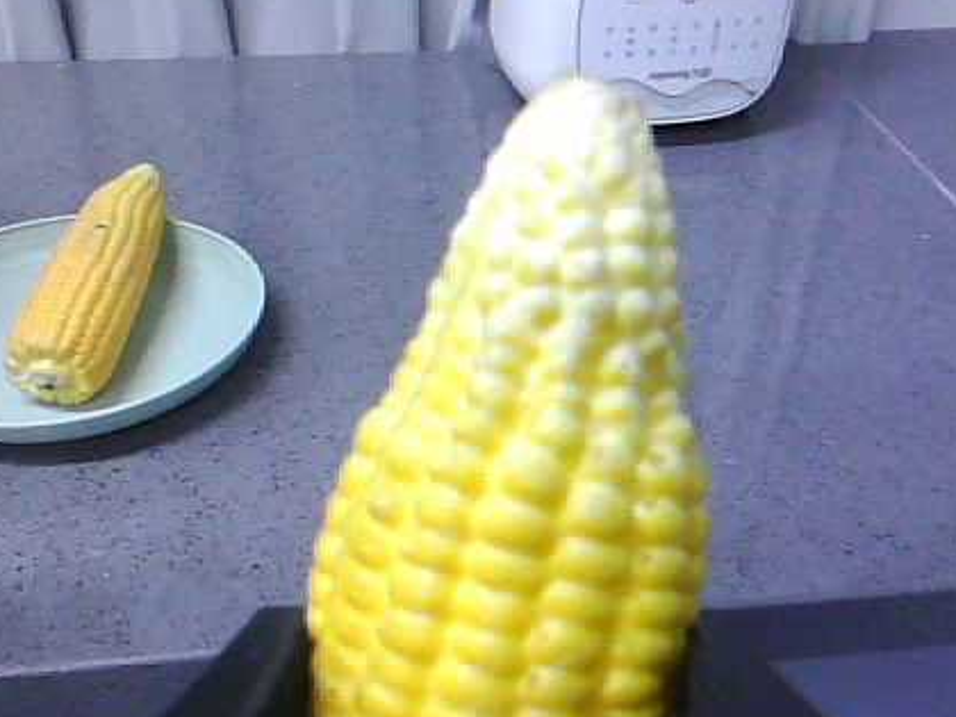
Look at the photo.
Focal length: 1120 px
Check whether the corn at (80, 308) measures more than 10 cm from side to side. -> no
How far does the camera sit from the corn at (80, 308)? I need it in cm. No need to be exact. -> About 56 cm from the camera.
